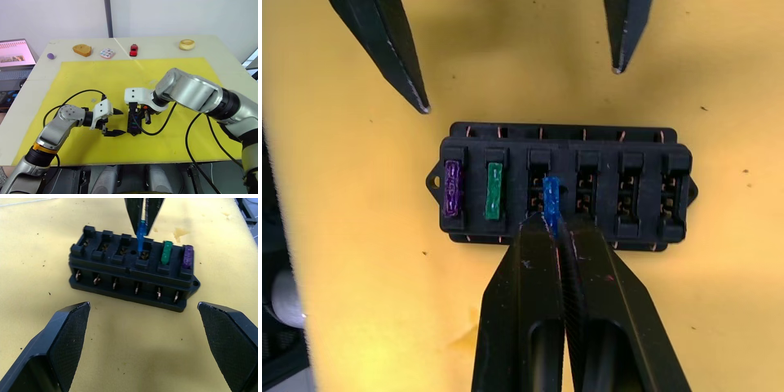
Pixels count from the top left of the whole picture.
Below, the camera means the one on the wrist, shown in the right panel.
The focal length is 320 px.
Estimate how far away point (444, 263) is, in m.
0.138
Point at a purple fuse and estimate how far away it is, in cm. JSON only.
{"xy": [453, 186], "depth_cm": 11.5}
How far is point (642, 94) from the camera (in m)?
0.128
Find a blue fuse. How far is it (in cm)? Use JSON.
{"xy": [551, 197], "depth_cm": 10.6}
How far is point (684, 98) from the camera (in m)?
0.128
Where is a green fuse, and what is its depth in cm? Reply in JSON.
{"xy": [494, 192], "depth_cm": 11.4}
